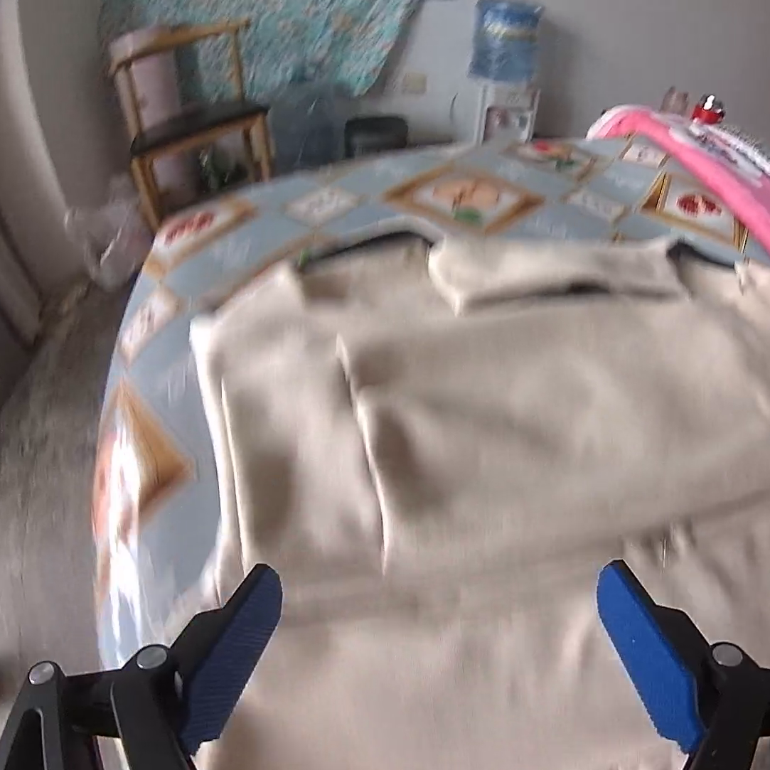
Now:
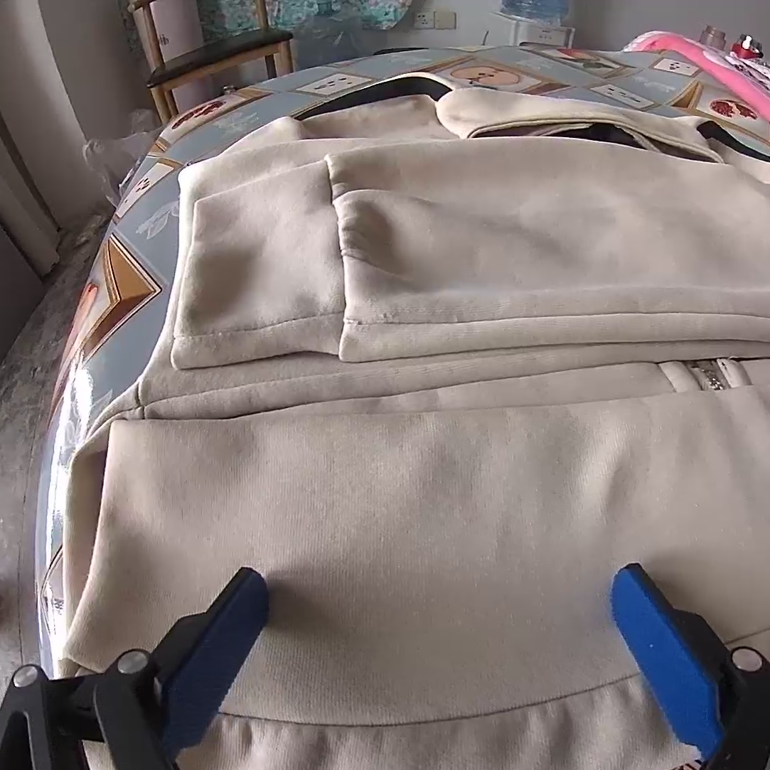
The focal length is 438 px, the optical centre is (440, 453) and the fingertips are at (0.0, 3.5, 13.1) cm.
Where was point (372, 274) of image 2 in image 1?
[401, 498]
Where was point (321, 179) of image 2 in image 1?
[338, 374]
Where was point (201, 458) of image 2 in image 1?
[291, 653]
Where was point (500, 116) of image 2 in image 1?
[489, 277]
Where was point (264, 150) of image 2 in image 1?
[275, 320]
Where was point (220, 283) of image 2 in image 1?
[271, 498]
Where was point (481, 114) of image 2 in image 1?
[472, 275]
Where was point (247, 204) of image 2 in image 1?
[274, 399]
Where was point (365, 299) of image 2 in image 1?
[399, 528]
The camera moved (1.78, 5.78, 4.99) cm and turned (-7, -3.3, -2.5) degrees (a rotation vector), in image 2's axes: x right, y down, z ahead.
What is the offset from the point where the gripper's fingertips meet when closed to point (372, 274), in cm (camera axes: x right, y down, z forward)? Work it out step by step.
Match in image 1: (401, 498)
Lens distortion: too large to triangulate
Depth ≈ 14.2 cm
Right of the camera ≈ -2.4 cm
Down from the camera ≈ -6.2 cm
Offset = (right, down, depth) - fingertips = (-2.4, -6.2, 14.2) - (0.0, 3.5, 13.1) = (-2.4, -9.7, 1.1) cm
Between the fingers? no
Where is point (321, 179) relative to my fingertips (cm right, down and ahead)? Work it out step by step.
Match in image 1: (338, 374)
Lens distortion: too large to triangulate
Depth ≈ 16.9 cm
Right of the camera ≈ -5.5 cm
Down from the camera ≈ -12.7 cm
Offset = (right, down, depth) - fingertips = (-5.5, -12.7, 16.9) - (0.0, 3.5, 13.1) = (-5.5, -16.2, 3.8) cm
Between the fingers? no
